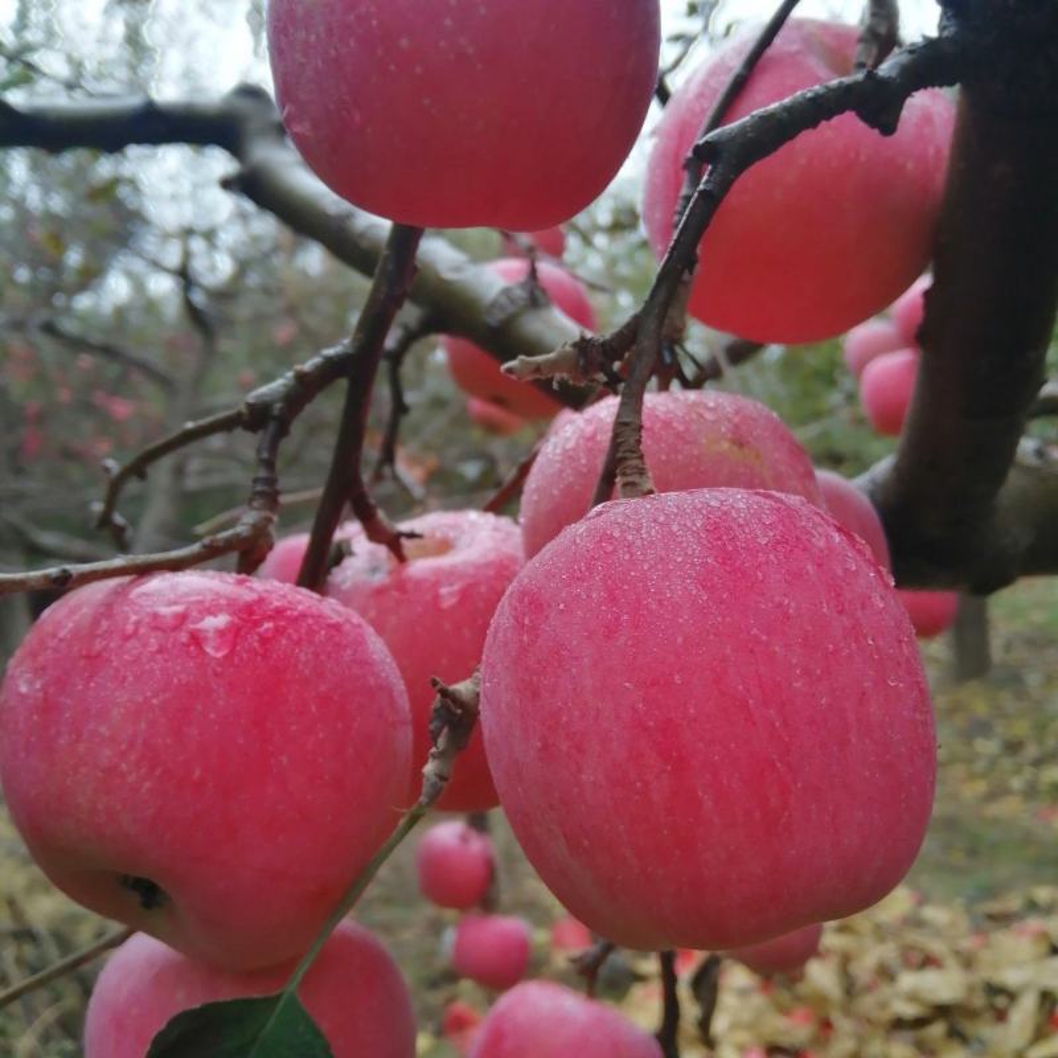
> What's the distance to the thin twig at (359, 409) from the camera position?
348 millimeters
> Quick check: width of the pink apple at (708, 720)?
75 millimeters
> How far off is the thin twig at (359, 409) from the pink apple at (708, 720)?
125 millimeters
